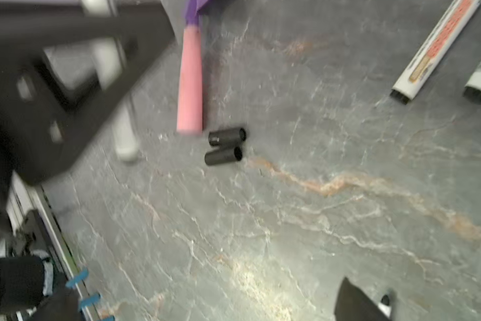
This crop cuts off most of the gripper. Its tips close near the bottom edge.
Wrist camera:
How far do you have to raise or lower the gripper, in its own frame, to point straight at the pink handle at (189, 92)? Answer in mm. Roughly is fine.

38 mm down

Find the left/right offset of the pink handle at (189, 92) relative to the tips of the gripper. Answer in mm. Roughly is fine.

16 mm left

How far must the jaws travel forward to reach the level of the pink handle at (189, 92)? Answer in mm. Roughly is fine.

around 239 mm

